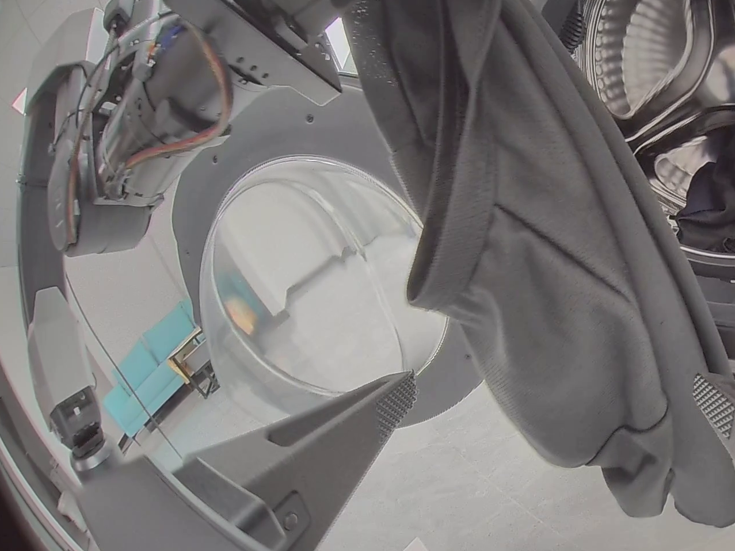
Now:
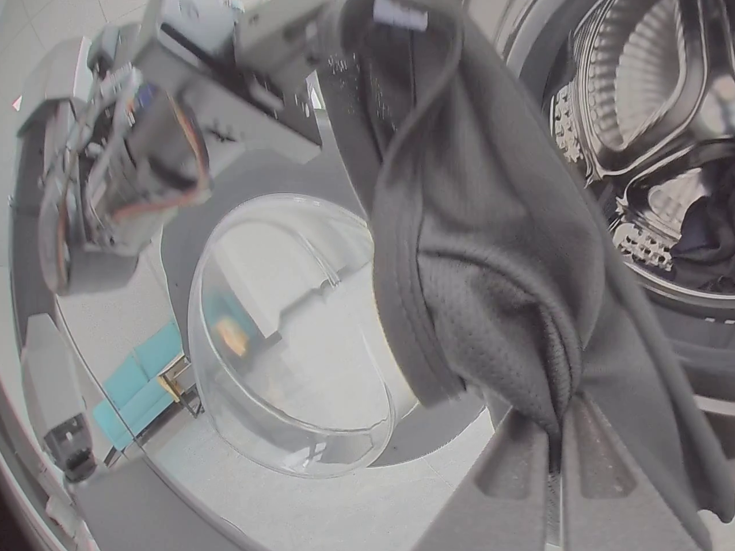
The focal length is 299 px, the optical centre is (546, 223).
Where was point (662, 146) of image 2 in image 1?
[668, 114]
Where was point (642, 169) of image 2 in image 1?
[648, 137]
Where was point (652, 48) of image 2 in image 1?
[659, 18]
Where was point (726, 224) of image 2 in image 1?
[731, 188]
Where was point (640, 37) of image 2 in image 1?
[648, 7]
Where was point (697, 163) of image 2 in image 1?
[703, 130]
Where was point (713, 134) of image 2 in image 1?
[719, 102]
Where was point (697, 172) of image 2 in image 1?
[702, 140]
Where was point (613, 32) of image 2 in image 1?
[620, 2]
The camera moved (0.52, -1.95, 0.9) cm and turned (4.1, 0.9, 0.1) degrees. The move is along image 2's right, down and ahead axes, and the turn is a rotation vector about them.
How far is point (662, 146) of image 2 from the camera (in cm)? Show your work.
Match in image 1: (668, 114)
Lens distortion: too large to triangulate
Depth ≈ 45.2 cm
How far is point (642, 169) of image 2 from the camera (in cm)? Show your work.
Match in image 1: (648, 137)
Lens distortion: small
Corrected for the turn = (648, 137) rotated by (-4.1, -0.9, -0.1) degrees = (641, 160)
Shift in y = 160 − 169 = -9 px, too small to triangulate
Depth ≈ 50.5 cm
